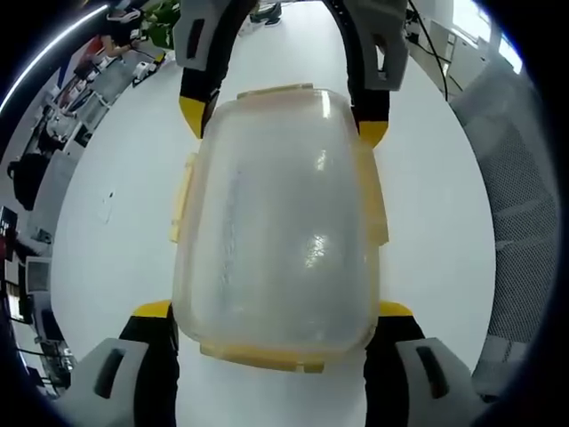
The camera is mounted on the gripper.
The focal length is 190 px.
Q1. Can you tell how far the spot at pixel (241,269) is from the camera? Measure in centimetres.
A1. about 9.7 centimetres

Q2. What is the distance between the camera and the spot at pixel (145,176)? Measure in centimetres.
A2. about 23.5 centimetres

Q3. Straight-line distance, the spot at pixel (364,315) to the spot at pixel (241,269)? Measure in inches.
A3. about 2.8 inches

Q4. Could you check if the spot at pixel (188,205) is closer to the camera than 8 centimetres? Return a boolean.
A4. false

